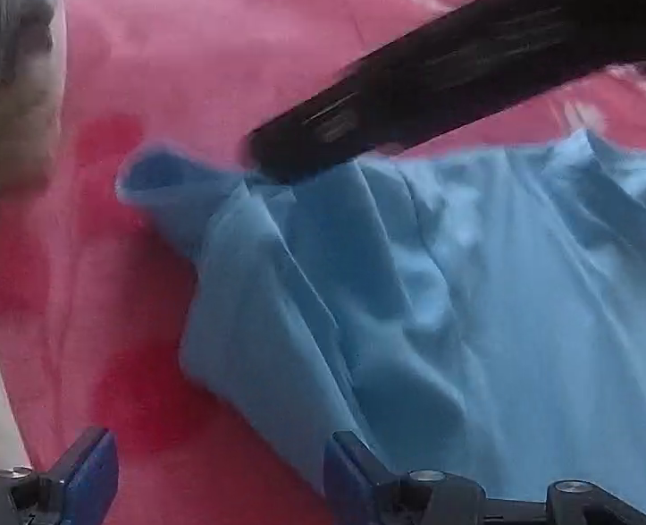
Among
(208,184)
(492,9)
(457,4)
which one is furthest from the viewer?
(457,4)

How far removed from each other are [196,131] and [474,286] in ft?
0.45

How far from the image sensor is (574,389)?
0.25m

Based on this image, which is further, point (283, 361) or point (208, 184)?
point (208, 184)

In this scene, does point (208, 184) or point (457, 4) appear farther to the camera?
point (457, 4)

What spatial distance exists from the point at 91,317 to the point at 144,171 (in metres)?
0.06

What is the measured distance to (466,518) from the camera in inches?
3.50

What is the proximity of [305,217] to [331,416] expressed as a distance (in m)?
0.08

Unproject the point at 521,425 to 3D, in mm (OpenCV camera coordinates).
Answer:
(73, 57, 229)

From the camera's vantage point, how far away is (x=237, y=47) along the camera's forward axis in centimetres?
34.6

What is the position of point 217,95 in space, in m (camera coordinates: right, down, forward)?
(-0.050, -0.081, 0.315)

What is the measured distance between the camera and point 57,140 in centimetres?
26.5

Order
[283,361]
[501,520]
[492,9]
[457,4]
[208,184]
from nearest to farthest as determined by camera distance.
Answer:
[501,520] < [492,9] < [283,361] < [208,184] < [457,4]

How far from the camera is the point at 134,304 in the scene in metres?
0.23

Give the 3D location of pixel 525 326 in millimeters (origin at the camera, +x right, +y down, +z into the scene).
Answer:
(83, 25, 263)

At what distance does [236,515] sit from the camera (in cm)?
18.4

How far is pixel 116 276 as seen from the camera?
231 mm

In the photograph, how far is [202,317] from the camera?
0.20 meters

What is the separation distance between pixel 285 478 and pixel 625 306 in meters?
0.19

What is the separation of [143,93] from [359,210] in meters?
0.13

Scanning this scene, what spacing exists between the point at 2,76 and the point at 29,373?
0.10 meters

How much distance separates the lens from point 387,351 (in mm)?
227

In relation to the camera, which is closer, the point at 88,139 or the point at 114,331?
the point at 114,331
